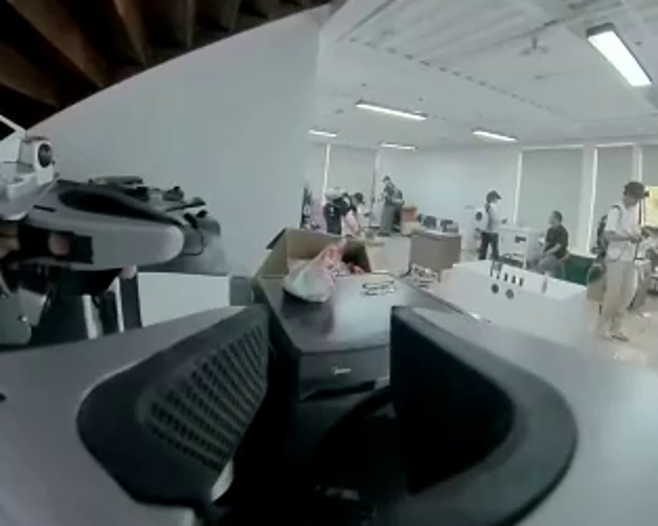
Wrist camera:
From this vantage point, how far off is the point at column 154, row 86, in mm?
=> About 1539 millimeters
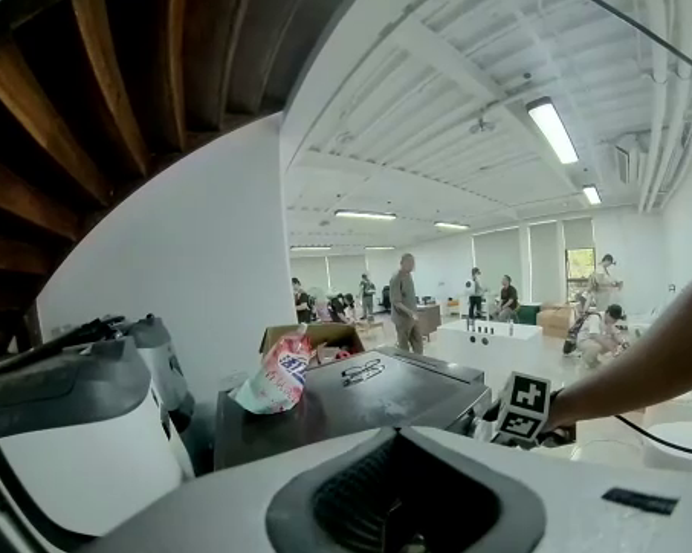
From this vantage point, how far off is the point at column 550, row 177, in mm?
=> About 2733 millimeters
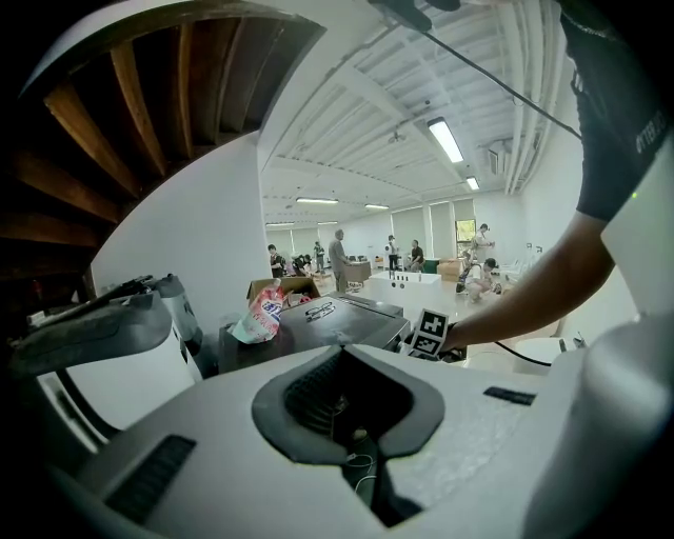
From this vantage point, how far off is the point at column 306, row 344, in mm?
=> About 475 millimeters
